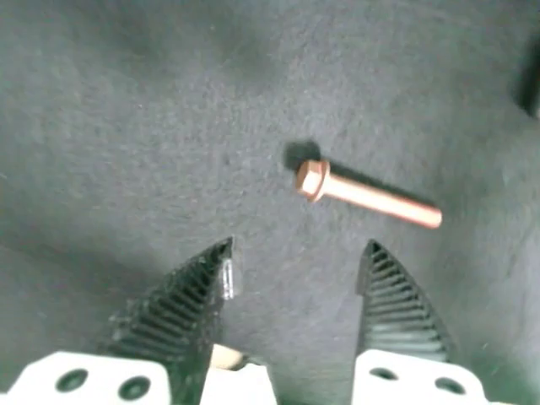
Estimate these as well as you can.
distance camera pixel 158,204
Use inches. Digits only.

7.4

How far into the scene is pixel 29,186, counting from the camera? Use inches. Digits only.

7.3

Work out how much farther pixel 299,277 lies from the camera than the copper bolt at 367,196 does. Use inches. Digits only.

1.2

